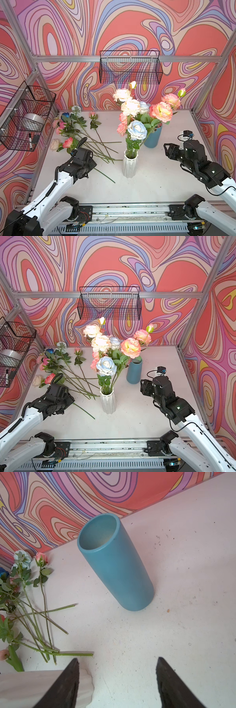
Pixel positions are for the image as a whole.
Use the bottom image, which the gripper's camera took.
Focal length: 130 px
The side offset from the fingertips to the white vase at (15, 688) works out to 141 mm left.
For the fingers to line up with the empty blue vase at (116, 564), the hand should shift 2 mm left.
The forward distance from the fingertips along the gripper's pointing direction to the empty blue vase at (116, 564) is 134 mm.
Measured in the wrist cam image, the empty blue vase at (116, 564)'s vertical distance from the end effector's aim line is 31 mm up.
